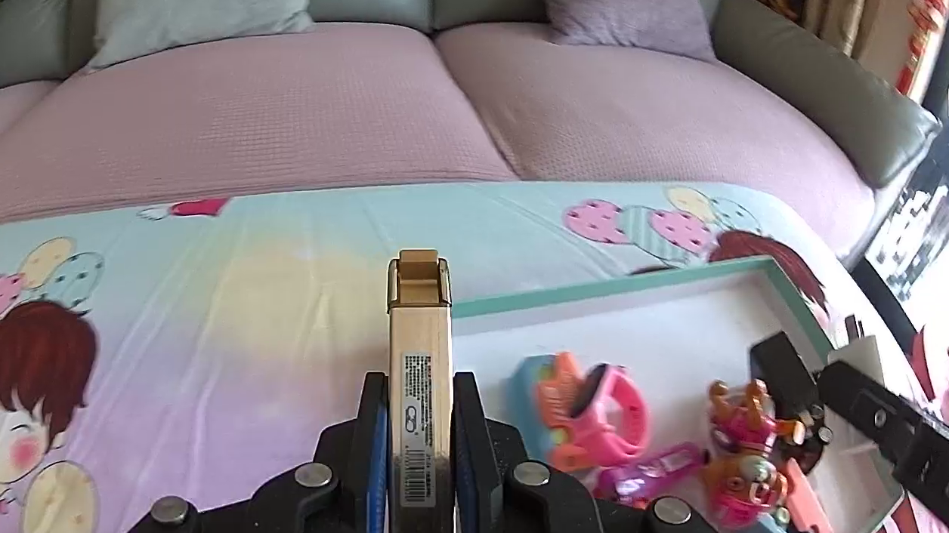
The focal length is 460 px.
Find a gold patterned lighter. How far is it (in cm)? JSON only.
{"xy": [421, 521], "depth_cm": 9.3}
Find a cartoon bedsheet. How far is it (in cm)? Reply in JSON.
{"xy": [39, 377], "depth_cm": 22.8}
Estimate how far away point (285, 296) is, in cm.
29.4
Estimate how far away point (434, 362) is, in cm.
11.0
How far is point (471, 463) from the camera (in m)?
0.085
